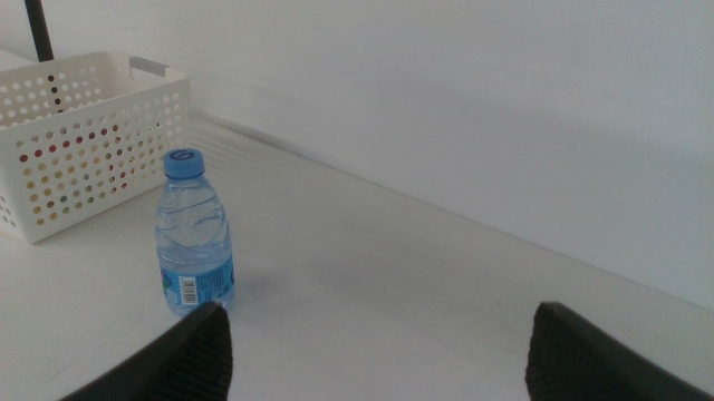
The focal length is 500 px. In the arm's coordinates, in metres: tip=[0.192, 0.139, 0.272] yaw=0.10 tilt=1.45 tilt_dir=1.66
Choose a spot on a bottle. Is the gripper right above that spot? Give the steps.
Bottle: at (196, 241)
Going straight down, the gripper lands: below the image
Error right in the image ≈ -0.132 m
Error up in the image ≈ 0.284 m
Image right, in the arm's axes = (cos(yaw), sin(yaw)) = (cos(0.10), sin(0.10)) = (0.995, 0.100)
Image up, in the arm's axes = (-sin(yaw), cos(yaw)) = (-0.100, 0.995)
Move = error right × image right + error up × image up = -0.132 × (0.995, 0.100) + 0.284 × (-0.100, 0.995) = (-0.160, 0.269) m
Goal = tip + move = (0.192, 0.139) + (-0.160, 0.269) = (0.032, 0.408) m
Distance to move = √((-0.160)² + 0.269²) = 0.313 m
Lined up (within 0.02 m)? 0.313 ≥ 0.02, so no
